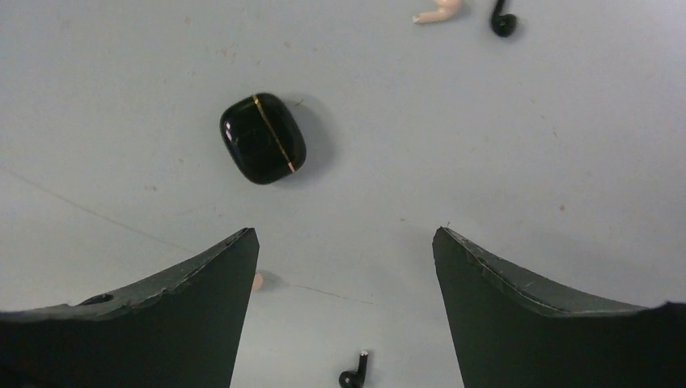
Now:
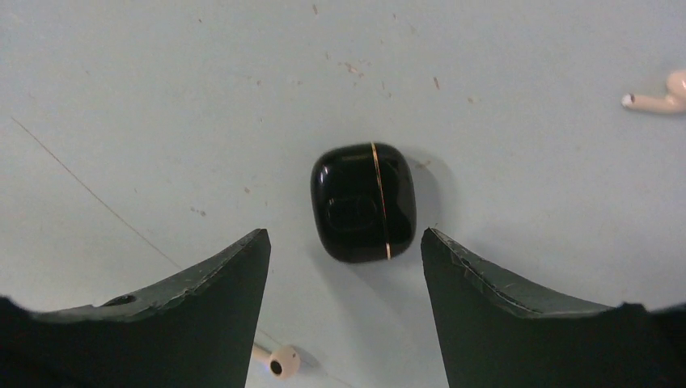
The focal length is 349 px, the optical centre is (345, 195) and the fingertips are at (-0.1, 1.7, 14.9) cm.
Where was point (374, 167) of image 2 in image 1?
[258, 108]
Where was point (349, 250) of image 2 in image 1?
[266, 176]
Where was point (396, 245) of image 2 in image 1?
[295, 161]
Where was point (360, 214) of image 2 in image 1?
[259, 140]
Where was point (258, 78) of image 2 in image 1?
[163, 78]
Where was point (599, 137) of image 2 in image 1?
[410, 47]
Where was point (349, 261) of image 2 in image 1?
[269, 182]
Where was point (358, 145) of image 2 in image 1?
[244, 99]
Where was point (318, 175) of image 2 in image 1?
[224, 129]
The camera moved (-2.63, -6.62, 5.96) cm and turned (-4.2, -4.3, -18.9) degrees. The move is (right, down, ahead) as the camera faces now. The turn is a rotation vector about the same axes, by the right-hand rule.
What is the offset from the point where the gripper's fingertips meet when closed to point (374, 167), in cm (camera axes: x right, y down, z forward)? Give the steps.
Match in image 1: (258, 108)
Lens distortion: small
With the camera's turn undone = (258, 108) rotated by (4.2, 4.3, 18.9) degrees = (320, 62)
Disparity in y = 62 - 167 = -105 px
Pixels from centre = 62 - 195 = -133 px
Depth = (focal length × move down - pixels from centre × move ahead) / disparity = (349 × (-6.62) - (-133) × 5.96) / (-105) = (-2310.38 - (-792.68)) / (-105) = -1517.7 / (-105) = 14.5 cm
Right of the camera = (x - centre x) × depth / focal length = (374 - 345) × 14.5 / 349 = 1.2 cm
Down from the camera = (y - centre y) × depth / focal length = (167 - 195) × 14.5 / 349 = -1.2 cm
Offset = (right, down, depth) - fingertips = (1.2, -1.2, 14.5) - (-0.1, 1.7, 14.9) = (1.3, -2.9, -0.4) cm
Between the fingers? no
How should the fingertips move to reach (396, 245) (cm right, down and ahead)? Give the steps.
Match in image 1: (295, 161)
Lens distortion: small
With the camera's turn undone = (295, 161) rotated by (4.2, 4.3, 18.9) degrees = (339, 125)
Disparity in y = 125 - 245 = -120 px
Pixels from centre = 125 - 195 = -70 px
Depth = (focal length × move down - pixels from centre × move ahead) / disparity = (349 × (-6.62) - (-70) × 5.96) / (-120) = (-2310.38 - (-417.2)) / (-120) = -1893.18 / (-120) = 15.8 cm
Right of the camera = (x - centre x) × depth / focal length = (396 - 345) × 15.8 / 349 = 2.3 cm
Down from the camera = (y - centre y) × depth / focal length = (245 - 195) × 15.8 / 349 = 2.3 cm
Offset = (right, down, depth) - fingertips = (2.3, 2.3, 15.8) - (-0.1, 1.7, 14.9) = (2.4, 0.6, 0.9) cm
Between the fingers? maybe
